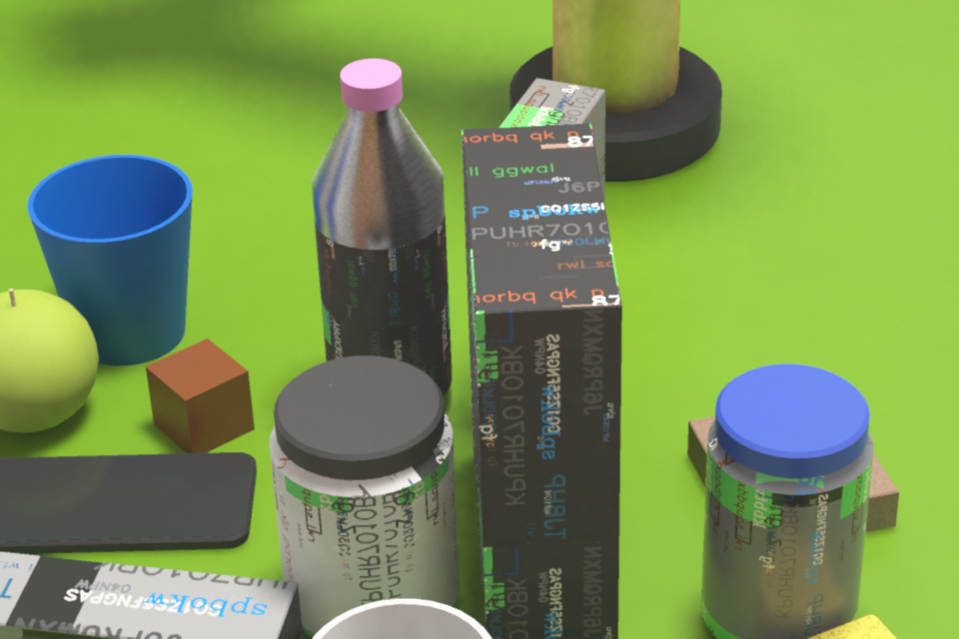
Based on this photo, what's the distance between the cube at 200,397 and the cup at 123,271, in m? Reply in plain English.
Approximately 0.090 m.
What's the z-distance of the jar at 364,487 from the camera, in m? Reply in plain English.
I'd say 0.992 m.
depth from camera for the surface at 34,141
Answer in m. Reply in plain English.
Roughly 1.451 m from the viewpoint.
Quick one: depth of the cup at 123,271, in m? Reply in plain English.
Its depth is about 1.198 m.
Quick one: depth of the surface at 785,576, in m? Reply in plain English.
1.001 m, roughly.
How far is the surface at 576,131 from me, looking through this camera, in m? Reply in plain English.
The surface at 576,131 sits about 1.051 m away.
